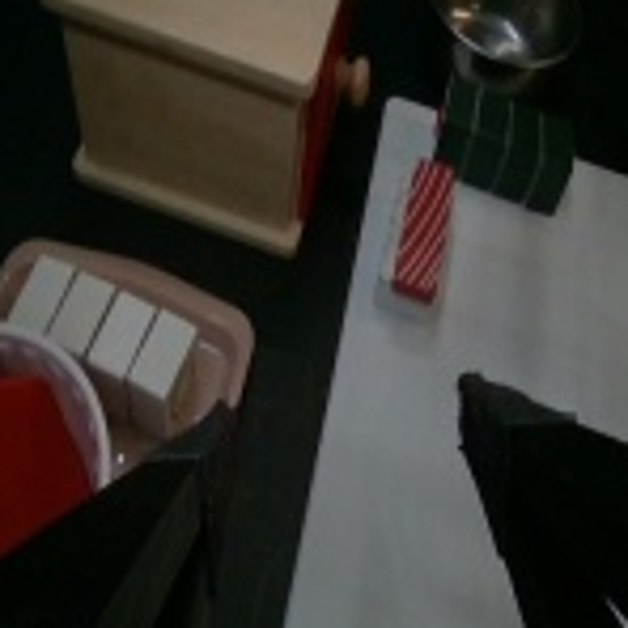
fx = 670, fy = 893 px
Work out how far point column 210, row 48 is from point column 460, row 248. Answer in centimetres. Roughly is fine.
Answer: 19 centimetres
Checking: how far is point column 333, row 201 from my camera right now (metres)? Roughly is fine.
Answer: 0.45 metres
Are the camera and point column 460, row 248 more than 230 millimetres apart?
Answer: Yes
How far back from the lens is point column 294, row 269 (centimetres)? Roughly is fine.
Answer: 43 centimetres
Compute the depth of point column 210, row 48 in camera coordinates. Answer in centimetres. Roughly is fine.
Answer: 36 centimetres
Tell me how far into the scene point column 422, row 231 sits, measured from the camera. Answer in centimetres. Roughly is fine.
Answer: 41 centimetres
